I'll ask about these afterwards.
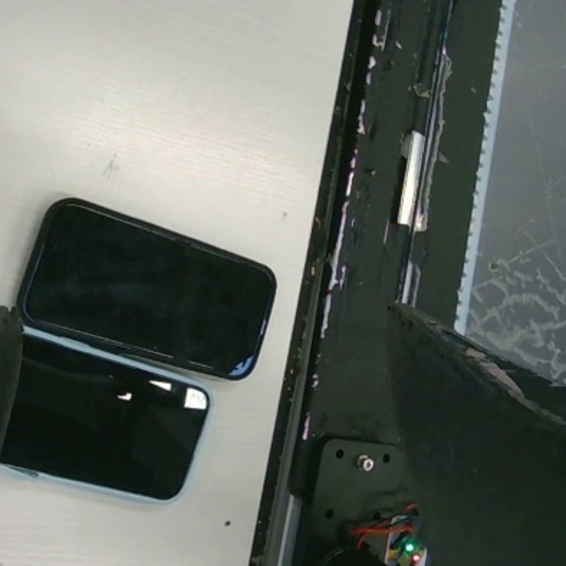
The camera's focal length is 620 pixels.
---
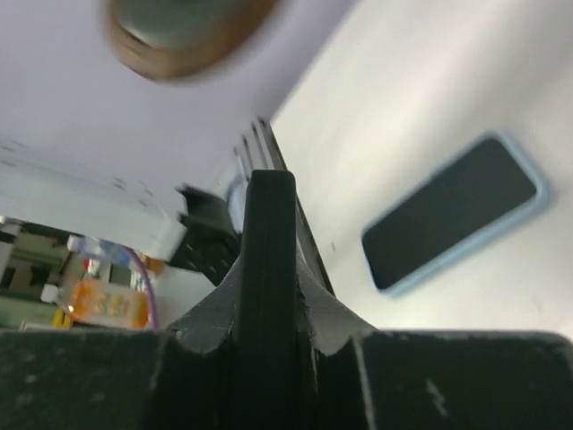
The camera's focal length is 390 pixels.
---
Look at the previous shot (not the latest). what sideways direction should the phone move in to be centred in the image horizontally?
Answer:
Right.
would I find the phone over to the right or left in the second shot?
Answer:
Right.
